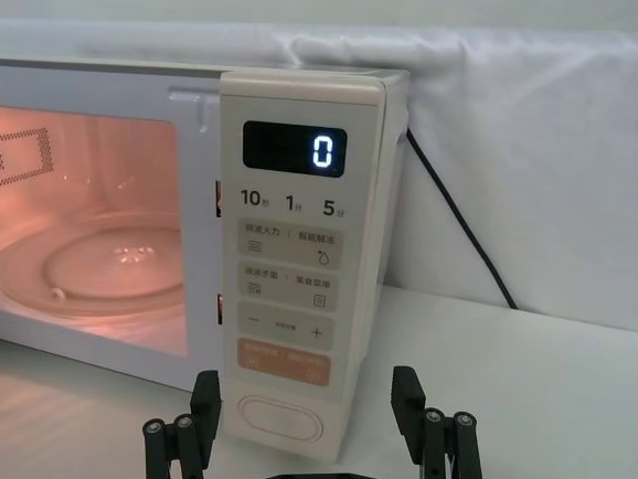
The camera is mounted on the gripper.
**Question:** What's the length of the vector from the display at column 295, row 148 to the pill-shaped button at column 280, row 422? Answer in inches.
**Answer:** 7.1 in

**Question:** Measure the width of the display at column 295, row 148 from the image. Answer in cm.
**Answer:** 2.3 cm

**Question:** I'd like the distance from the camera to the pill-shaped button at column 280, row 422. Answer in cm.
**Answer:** 28.5 cm

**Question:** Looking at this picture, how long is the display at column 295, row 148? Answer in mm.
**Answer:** 53 mm

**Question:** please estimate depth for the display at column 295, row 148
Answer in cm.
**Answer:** 21.6 cm

